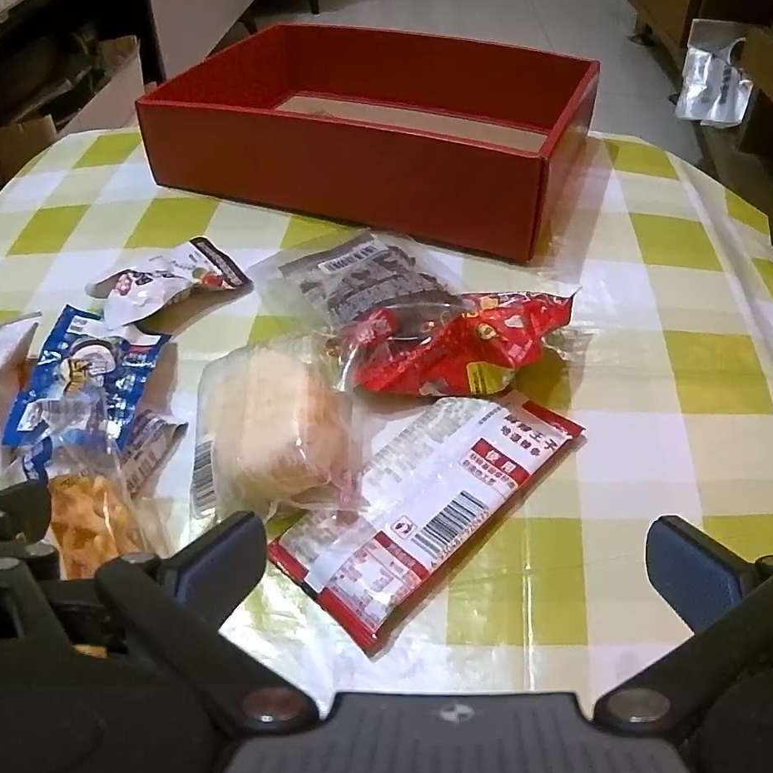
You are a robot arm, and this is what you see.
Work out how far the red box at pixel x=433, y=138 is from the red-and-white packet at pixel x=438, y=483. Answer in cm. I get 17.8 centimetres.
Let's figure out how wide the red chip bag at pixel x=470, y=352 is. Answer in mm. Best guess: 37 millimetres.
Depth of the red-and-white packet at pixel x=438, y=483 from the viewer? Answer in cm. The depth is 25.6 centimetres.
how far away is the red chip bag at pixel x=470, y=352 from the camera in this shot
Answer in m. The depth is 0.279 metres.
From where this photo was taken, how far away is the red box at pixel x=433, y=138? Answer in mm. Depth: 310 millimetres.
